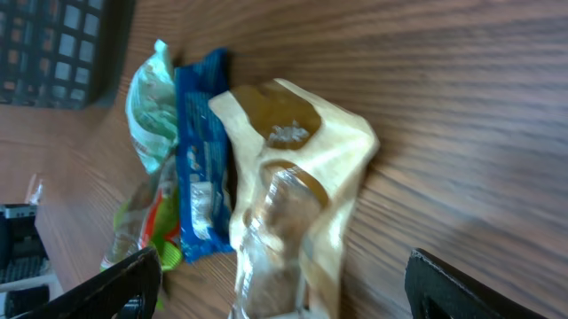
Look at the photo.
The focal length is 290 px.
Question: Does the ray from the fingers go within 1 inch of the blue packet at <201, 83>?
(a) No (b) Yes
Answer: a

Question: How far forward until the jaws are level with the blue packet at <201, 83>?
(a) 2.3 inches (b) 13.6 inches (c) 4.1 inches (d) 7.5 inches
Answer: d

